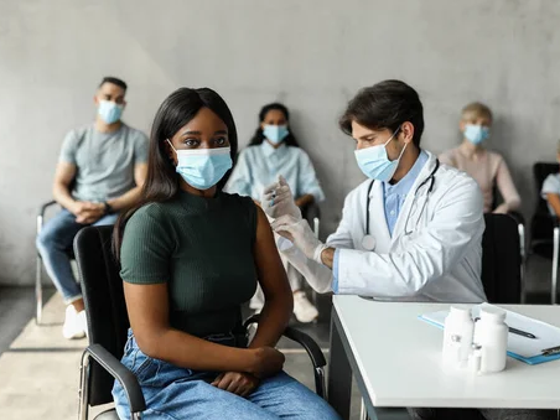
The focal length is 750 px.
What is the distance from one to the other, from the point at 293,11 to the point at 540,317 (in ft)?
10.4

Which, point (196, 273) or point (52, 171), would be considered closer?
point (196, 273)

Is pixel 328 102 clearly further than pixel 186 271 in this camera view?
Yes

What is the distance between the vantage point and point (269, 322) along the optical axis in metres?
1.96

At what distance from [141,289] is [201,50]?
122 inches

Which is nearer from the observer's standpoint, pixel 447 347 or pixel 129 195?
pixel 447 347

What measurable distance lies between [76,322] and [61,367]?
411 mm

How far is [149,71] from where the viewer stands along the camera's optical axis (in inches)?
181

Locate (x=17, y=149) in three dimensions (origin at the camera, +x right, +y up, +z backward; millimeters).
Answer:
(-1597, 370, -4589)

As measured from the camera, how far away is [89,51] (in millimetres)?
4539

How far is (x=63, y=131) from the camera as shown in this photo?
15.1ft

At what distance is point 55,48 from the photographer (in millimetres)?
4516

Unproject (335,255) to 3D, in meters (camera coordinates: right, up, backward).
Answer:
(0.15, -0.13, -2.08)

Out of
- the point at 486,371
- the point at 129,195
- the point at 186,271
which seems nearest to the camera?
the point at 486,371

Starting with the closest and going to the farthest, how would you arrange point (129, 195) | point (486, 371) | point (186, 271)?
1. point (486, 371)
2. point (186, 271)
3. point (129, 195)

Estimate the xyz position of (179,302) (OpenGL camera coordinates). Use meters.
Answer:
(-0.24, -0.22, -1.78)

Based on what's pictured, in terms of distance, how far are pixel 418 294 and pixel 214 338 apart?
66 cm

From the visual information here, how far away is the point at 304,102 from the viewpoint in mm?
4677

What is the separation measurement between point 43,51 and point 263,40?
4.33ft

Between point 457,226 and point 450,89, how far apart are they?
279cm

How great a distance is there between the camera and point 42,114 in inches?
180

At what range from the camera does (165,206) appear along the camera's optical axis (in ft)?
6.00

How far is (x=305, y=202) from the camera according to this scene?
14.3 ft
